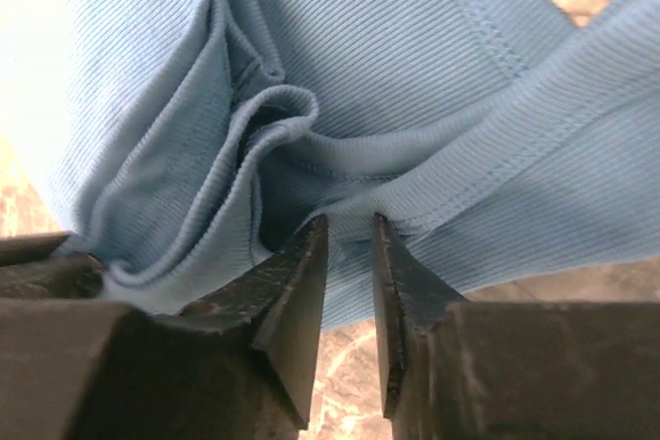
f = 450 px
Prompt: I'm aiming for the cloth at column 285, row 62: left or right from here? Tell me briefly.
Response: From what I can see, left.

